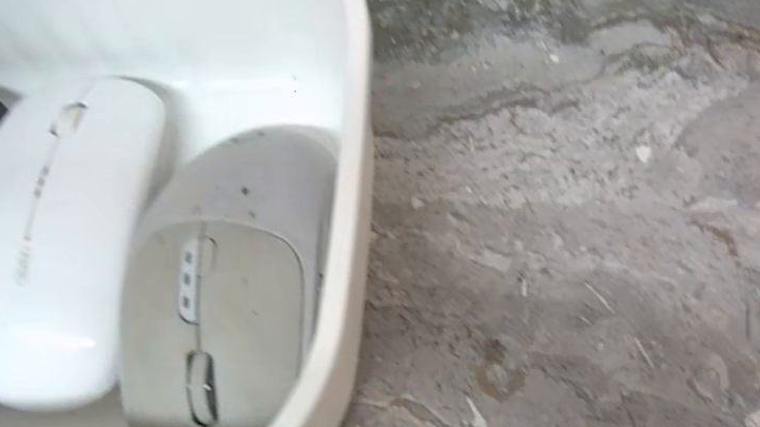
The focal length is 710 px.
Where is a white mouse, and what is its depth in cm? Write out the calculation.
Position in the image: (65, 167)
Edges: (16, 408), (78, 84)
Size in pixels = √((78 - 16)² + (408 - 84)²) = 330 px
Actual size ≈ 10.5 cm
Distance from the camera = focal length · actual size / size in pixels = 710 · 10.5 / 330 = 22.6 cm
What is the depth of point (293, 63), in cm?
24.8
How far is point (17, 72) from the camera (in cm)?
27.0
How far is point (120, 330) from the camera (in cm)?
20.7
